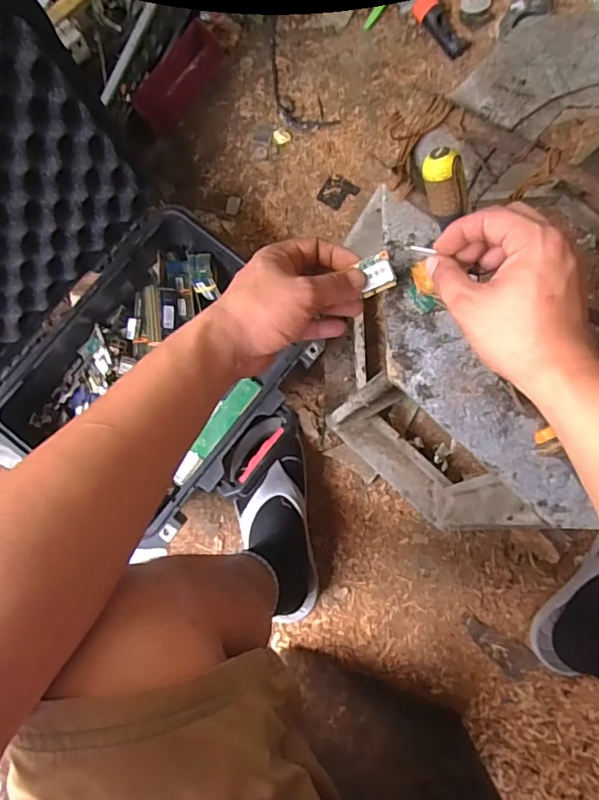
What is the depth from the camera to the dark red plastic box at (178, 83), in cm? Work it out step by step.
Edge pixels: (215, 35), (145, 122)
True size parallel to the image plane: about 17.0 cm
Apparent size = sqrt((215 - 145)^2 + (122 - 35)^2) = 112 px
Focal length: about 520 px
Distance = focal length * true size / apparent size = 520 * 17.0 / 112 = 78.9 cm
